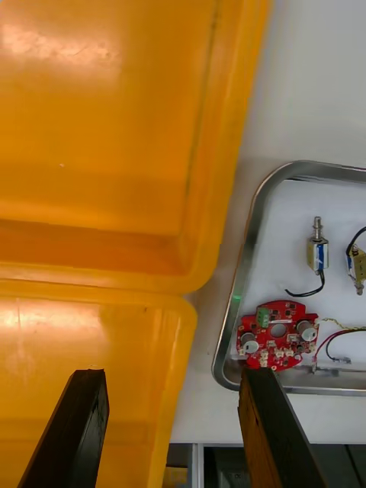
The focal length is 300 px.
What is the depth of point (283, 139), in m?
0.26
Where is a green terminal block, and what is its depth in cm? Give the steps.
Position in the image: (262, 317)
Edge pixels: (263, 307), (263, 327)
Apparent size = 327 − 307 = 20 px
Real size ≈ 2.1 cm
Depth = focal length × real size ÷ apparent size = 300 × 2.1 ÷ 20 = 31.5 cm
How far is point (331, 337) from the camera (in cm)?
34.5
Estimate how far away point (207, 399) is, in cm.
37.7
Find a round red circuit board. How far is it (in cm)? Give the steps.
Position in the image: (277, 336)
Edge pixels: (237, 335), (316, 335)
Apparent size = 316 − 237 = 79 px
Real size ≈ 8.3 cm
Depth = focal length × real size ÷ apparent size = 300 × 8.3 ÷ 79 = 31.5 cm
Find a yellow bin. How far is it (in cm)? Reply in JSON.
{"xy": [112, 148], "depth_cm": 25.0}
